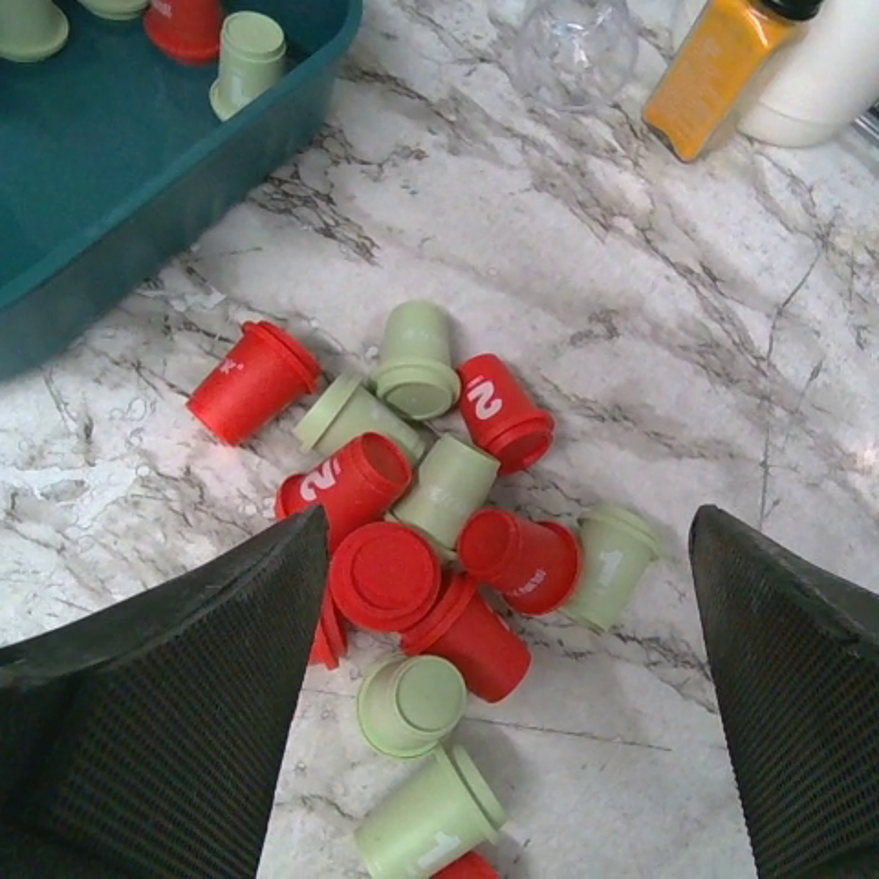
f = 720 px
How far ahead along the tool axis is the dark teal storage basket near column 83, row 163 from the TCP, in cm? 19.6 centimeters
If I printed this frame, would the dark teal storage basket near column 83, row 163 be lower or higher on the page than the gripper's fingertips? higher
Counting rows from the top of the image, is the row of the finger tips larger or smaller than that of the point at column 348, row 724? smaller
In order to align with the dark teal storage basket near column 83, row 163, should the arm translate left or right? left
